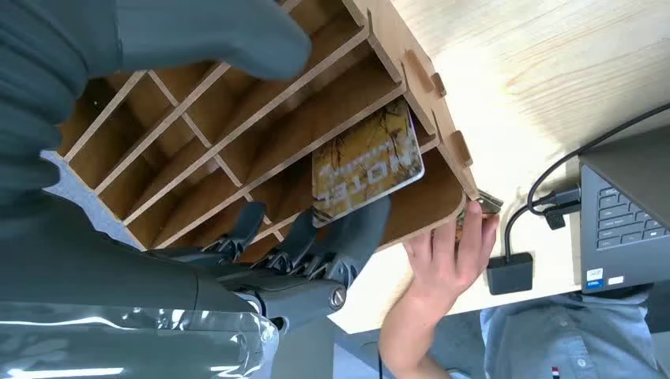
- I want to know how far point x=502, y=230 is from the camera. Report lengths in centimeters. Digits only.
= 35.3
